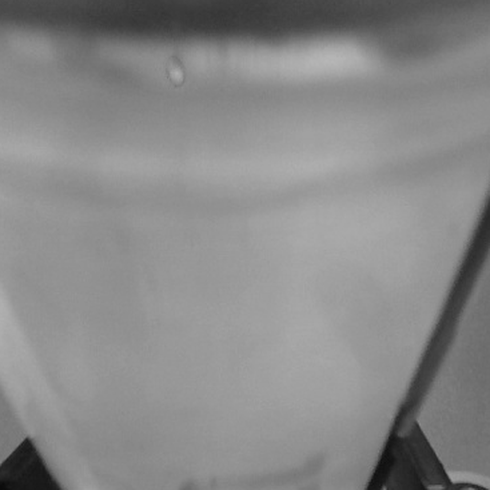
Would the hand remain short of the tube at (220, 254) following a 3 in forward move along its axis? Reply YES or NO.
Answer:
NO.
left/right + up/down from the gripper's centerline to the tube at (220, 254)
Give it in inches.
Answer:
Left by 0.3 in / up by 2.1 in.
